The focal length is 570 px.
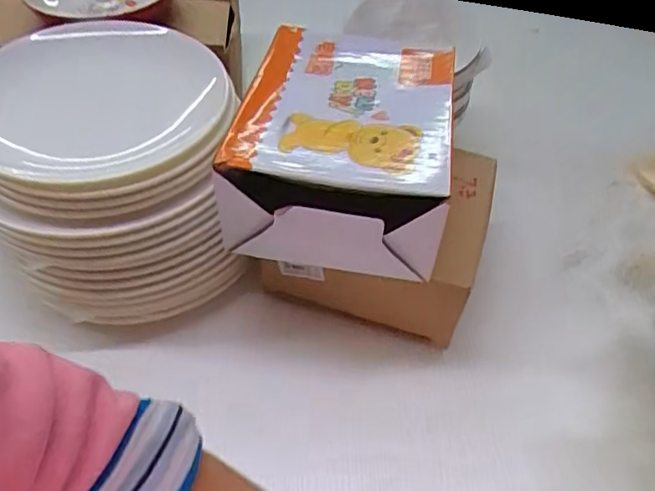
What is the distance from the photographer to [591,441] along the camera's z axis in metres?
0.49

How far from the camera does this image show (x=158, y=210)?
18.87 inches

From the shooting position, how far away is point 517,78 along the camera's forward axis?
647mm

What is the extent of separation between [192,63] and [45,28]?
0.723 feet

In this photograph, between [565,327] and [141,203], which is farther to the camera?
[565,327]

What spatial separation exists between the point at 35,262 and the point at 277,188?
0.22 meters

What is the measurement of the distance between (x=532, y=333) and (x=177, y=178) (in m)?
0.36

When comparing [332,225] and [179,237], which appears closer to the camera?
[332,225]

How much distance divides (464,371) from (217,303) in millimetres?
237

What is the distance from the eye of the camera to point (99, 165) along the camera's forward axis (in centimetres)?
45.7

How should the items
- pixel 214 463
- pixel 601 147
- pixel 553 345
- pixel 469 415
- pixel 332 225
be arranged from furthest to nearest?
1. pixel 601 147
2. pixel 553 345
3. pixel 469 415
4. pixel 332 225
5. pixel 214 463

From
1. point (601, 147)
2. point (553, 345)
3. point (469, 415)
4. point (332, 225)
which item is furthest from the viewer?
point (601, 147)

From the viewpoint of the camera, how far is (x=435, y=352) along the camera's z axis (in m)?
0.52

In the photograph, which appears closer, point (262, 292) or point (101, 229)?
point (101, 229)

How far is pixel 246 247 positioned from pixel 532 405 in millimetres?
286

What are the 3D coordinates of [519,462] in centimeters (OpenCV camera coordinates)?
(16.4, 18.5, 48.9)

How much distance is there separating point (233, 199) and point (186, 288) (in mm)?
118

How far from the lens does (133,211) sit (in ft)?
1.55

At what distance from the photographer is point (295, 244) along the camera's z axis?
0.46m

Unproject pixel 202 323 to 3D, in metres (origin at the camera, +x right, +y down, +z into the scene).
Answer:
(-0.120, 0.074, 0.548)

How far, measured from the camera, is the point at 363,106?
483 millimetres

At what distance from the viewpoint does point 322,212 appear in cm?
42.9

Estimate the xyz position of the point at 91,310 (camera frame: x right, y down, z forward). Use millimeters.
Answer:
(-210, 58, 512)
